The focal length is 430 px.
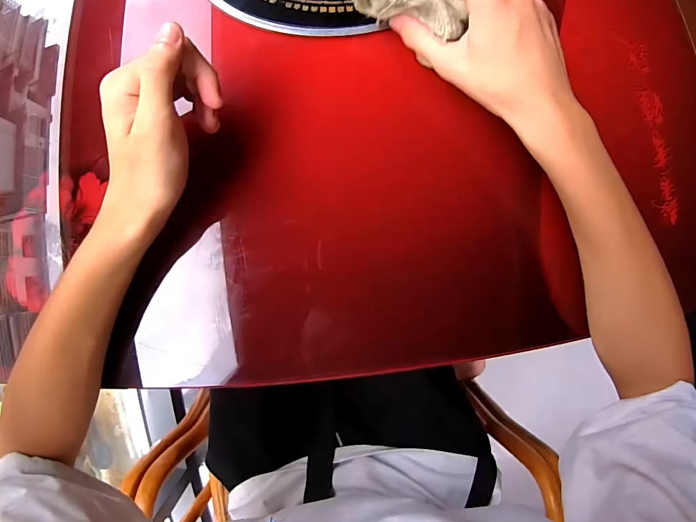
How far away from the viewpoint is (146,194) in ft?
0.757

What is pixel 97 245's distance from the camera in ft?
0.791

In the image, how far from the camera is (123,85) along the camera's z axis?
20.5cm

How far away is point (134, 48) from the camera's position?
1.934m

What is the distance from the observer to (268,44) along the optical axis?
1.165 feet

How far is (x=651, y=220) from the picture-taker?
32.3 centimetres

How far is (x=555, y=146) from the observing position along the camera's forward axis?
0.255 meters

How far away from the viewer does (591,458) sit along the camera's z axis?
274mm

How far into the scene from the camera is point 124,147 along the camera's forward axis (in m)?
0.217
